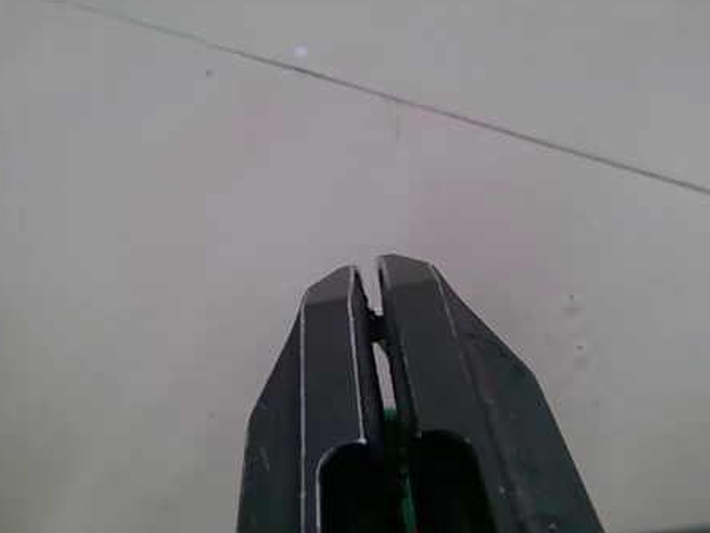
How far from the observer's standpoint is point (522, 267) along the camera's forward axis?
15.8cm

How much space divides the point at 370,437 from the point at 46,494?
3.81 inches

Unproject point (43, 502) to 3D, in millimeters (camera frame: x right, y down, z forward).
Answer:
(-65, 50, 125)

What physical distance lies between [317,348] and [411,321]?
12mm

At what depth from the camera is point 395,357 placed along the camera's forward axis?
7.3 cm

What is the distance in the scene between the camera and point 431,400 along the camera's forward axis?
0.213 ft

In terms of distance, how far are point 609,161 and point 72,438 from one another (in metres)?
0.160

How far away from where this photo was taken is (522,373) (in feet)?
0.234

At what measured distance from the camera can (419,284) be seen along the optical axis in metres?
0.082

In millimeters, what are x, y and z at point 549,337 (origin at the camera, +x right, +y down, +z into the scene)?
(44, 16, 144)

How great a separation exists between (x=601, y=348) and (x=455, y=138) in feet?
0.258

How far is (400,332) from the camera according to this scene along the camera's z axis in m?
0.074

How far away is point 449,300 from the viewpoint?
0.078 meters

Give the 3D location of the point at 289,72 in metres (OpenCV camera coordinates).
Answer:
(-0.023, -0.068, 0.216)

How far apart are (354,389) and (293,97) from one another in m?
0.156

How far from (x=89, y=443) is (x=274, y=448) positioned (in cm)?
8.8

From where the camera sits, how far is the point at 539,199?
0.173 metres

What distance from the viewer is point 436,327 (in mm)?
74
